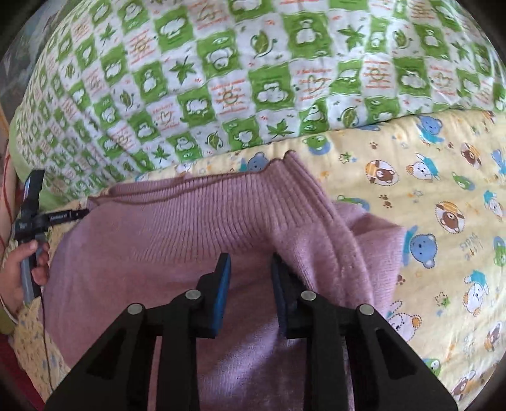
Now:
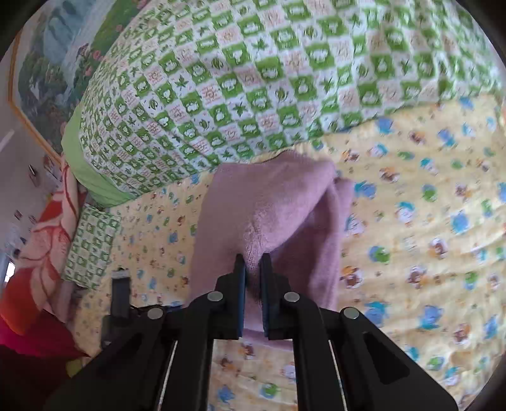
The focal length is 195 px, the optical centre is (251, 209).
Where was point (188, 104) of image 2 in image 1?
[108, 66]
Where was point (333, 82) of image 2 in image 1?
[363, 35]
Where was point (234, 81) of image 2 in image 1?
[181, 22]
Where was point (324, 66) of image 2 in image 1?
[350, 7]
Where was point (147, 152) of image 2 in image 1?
[67, 145]
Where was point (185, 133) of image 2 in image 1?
[103, 115]
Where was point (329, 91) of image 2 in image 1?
[353, 50]
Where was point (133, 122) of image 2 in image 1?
[50, 99]
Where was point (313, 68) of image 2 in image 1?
[331, 5]
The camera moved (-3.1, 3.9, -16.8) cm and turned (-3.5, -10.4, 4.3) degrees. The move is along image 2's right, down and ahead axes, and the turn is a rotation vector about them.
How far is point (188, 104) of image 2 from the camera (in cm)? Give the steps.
In image 1: (108, 66)
Lens distortion: too large to triangulate
Estimated depth: about 31.6 cm
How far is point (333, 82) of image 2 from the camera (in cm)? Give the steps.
In image 1: (363, 35)
Lens distortion: too large to triangulate
Estimated depth: about 23.4 cm
